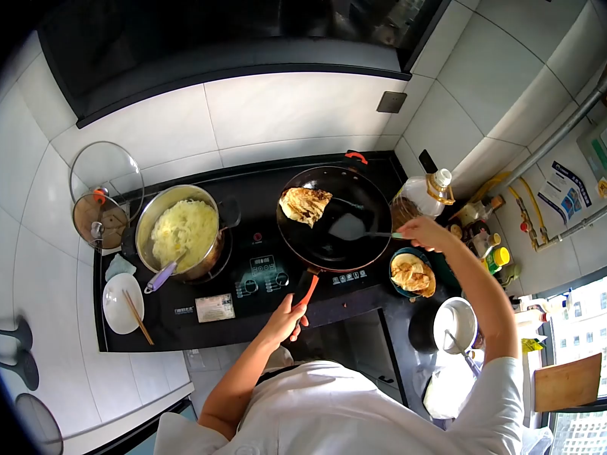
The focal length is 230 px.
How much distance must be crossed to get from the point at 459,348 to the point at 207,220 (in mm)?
899

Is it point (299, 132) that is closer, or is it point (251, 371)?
point (251, 371)

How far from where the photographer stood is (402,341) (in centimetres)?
65.9

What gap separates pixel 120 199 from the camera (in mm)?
709

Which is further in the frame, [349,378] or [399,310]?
[399,310]

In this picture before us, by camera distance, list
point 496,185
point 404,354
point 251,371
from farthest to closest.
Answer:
point 496,185
point 404,354
point 251,371

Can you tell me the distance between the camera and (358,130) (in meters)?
0.782

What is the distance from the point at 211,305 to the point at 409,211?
0.672 m

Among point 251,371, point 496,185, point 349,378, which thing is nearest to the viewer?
point 251,371

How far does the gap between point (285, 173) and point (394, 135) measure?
0.489 m

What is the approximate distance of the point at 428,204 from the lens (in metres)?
0.599

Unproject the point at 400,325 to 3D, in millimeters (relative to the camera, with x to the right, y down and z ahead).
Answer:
(320, 330, 681)

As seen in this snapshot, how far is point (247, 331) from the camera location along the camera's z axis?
0.628 meters

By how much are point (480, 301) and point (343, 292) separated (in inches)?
17.99

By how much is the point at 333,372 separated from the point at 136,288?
0.648 meters

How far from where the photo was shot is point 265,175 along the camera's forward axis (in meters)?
0.735

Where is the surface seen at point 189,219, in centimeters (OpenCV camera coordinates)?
(-32.5, -2.4, 60.8)

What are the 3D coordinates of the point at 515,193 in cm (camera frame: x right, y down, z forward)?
(76.6, -13.4, 57.9)

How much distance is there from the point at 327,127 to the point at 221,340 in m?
0.776

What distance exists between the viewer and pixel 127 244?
50.2 centimetres

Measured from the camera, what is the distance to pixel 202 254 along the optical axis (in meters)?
0.566

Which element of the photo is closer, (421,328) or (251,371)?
(251,371)

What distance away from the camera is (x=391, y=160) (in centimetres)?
95.0
